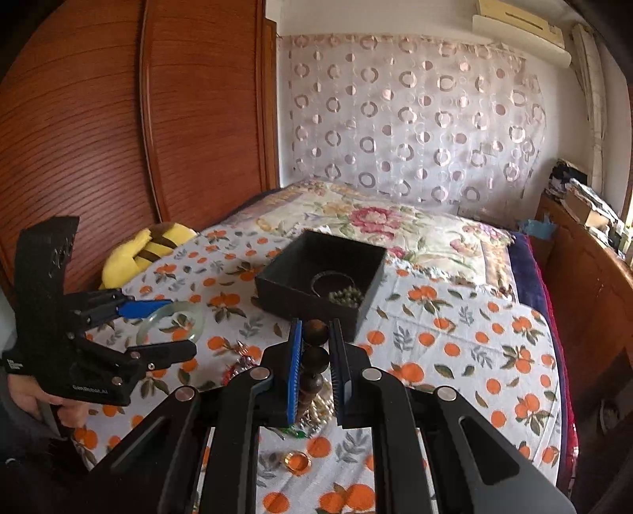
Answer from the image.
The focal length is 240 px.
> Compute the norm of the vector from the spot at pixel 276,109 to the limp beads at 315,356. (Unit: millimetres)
around 2476 millimetres
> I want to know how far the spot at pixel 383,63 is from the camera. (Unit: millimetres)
around 1410 millimetres
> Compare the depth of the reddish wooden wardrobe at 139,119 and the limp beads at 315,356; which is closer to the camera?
the limp beads
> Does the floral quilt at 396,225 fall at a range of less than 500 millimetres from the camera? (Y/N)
N
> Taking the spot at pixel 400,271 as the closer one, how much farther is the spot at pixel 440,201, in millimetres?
around 1486 millimetres
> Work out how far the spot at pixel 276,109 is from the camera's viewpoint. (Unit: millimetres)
around 1990 millimetres
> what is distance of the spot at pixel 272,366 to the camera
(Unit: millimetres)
around 85 millimetres
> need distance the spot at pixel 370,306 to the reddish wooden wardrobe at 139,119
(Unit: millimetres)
around 1001 millimetres
